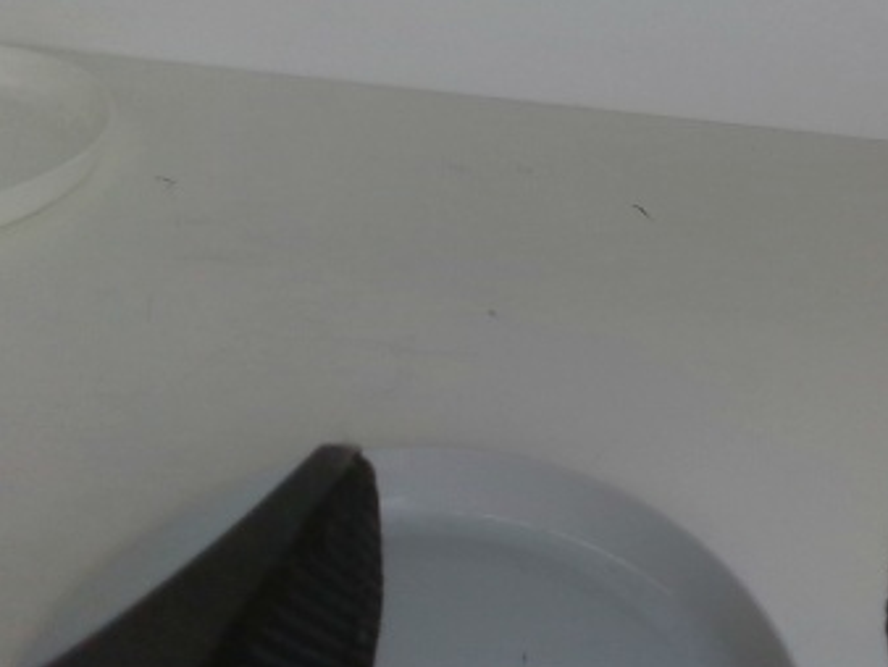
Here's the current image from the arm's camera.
> What planar nudge makes the fingers point straight at the grey-blue bowl at (453, 576)?
0.043 m left / 0.139 m down
> How much reach is still needed along the approach axis to get level with the grey-blue bowl at (453, 576)?
0.172 m
